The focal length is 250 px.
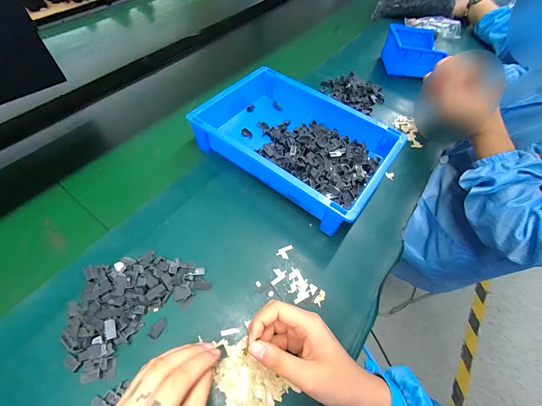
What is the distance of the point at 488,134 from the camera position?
415mm

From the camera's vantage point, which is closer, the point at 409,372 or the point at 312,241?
the point at 409,372

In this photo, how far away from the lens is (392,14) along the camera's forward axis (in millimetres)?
809

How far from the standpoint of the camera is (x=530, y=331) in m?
0.99

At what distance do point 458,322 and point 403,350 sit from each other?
26.1 cm

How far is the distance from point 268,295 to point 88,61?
0.72 metres

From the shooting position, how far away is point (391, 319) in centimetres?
100.9

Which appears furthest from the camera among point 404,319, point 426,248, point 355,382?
point 404,319

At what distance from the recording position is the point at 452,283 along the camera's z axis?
24.97 inches

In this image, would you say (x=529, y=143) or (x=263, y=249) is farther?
(x=529, y=143)

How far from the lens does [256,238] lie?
1.199ft

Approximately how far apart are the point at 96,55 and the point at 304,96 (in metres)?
0.56

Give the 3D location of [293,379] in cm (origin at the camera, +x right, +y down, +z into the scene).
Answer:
(2.1, 16.3, 23.1)

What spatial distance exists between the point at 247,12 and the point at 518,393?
61.90 inches

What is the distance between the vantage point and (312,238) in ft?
1.26

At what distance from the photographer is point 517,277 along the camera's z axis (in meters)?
1.12

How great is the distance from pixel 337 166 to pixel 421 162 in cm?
20.1

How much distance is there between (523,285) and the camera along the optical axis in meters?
1.11

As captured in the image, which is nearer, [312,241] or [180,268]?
[180,268]

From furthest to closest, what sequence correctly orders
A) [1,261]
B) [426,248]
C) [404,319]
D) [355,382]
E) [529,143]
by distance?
[404,319], [426,248], [529,143], [1,261], [355,382]

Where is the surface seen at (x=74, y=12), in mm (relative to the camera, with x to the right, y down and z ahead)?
(-562, -545, 713)

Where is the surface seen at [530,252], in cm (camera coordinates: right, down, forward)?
(38.1, 7.3, 36.6)

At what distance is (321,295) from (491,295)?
1.17 m
